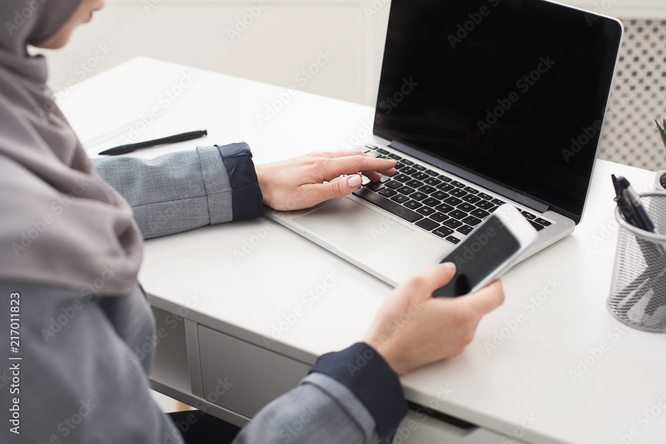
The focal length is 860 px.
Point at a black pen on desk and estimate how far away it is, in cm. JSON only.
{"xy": [154, 143], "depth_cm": 116.2}
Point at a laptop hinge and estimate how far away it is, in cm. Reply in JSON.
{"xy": [473, 178], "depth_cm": 105.0}
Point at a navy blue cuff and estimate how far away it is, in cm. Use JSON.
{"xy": [367, 383], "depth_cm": 77.3}
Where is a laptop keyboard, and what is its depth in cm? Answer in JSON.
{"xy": [432, 198], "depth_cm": 101.4}
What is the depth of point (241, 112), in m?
1.275
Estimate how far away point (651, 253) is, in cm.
81.3
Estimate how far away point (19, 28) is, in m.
0.704
